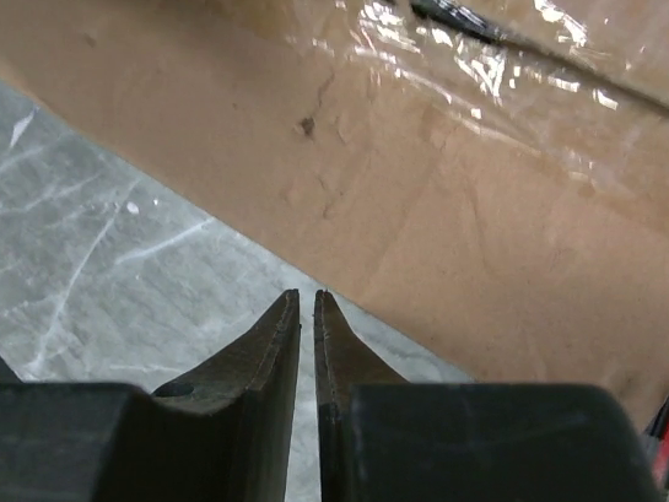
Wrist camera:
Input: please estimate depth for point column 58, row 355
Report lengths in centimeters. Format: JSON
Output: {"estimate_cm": 28.2}
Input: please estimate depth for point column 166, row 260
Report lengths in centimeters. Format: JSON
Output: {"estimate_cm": 26.0}
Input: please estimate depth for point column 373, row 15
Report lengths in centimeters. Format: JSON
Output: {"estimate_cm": 13.3}
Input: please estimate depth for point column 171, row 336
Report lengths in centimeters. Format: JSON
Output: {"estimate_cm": 26.4}
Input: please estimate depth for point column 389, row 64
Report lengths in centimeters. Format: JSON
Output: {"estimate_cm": 13.4}
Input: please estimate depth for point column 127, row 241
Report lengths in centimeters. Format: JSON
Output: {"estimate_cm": 26.4}
